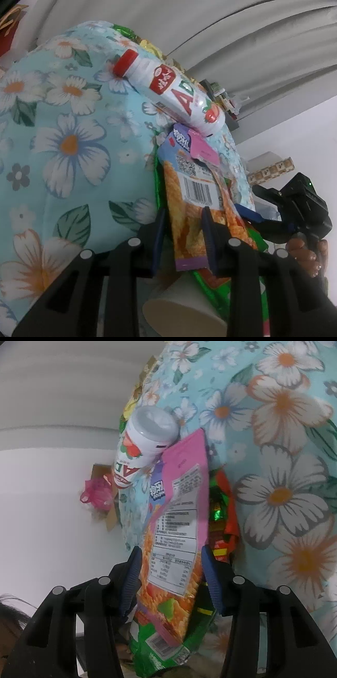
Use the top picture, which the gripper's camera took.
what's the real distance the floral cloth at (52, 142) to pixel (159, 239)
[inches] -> 4.0 inches
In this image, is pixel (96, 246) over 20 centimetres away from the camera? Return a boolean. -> False
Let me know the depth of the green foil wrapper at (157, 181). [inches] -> 6.1 inches
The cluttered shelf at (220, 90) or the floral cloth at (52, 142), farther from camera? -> The cluttered shelf
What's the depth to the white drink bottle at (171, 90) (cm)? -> 19.4 centimetres
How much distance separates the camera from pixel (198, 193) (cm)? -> 16.1 centimetres
